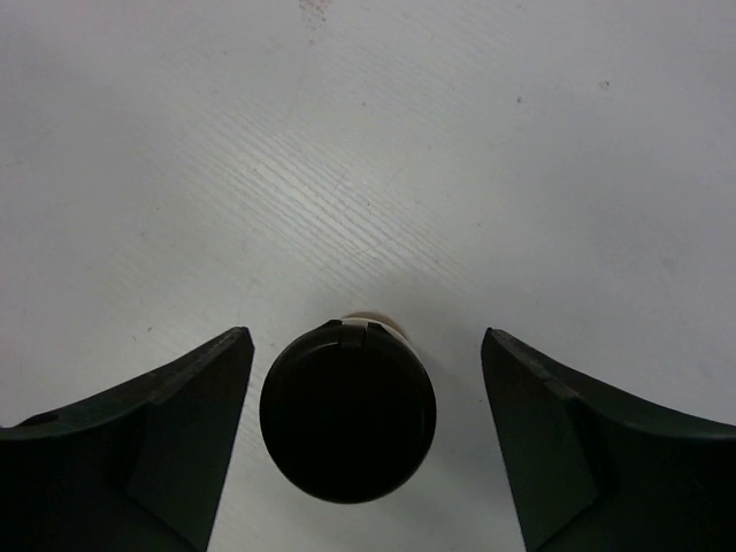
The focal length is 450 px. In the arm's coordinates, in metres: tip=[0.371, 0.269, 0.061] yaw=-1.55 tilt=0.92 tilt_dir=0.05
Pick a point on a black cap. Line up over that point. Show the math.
Black cap: at (349, 408)
Going straight down, the gripper lands at: (364, 337)
Gap right in the image ≈ -0.001 m
Gap up in the image ≈ -0.013 m
Image right, in the arm's axes = (cos(yaw), sin(yaw)) = (cos(-1.55), sin(-1.55)) = (0.021, -1.000)
Image up, in the arm's axes = (-sin(yaw), cos(yaw)) = (1.000, 0.021)
Move = gap right × image right + gap up × image up = -0.001 × (0.021, -1.000) + (-0.013) × (1.000, 0.021) = (-0.013, 0.001) m
Goal = tip + move = (0.371, 0.269) + (-0.013, 0.001) = (0.358, 0.270) m
Distance to move = √((-0.013)² + 0.001²) = 0.013 m
Lined up already (within 0.02 m)? 0.013 < 0.02, so yes
